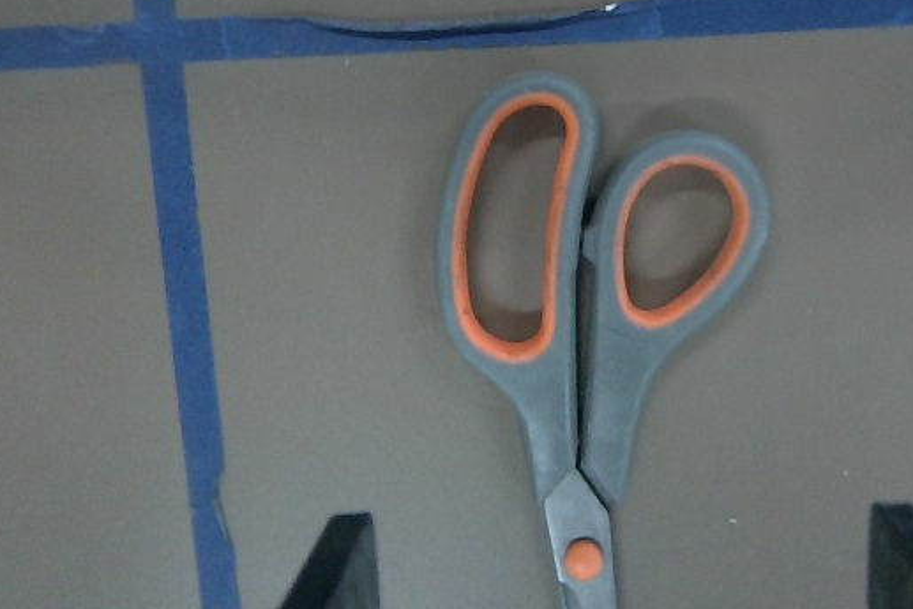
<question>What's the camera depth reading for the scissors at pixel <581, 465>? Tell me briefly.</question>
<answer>Roughly 205 mm from the viewpoint.</answer>
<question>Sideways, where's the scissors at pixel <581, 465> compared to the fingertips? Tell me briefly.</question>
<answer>Around 6 mm to the left.</answer>
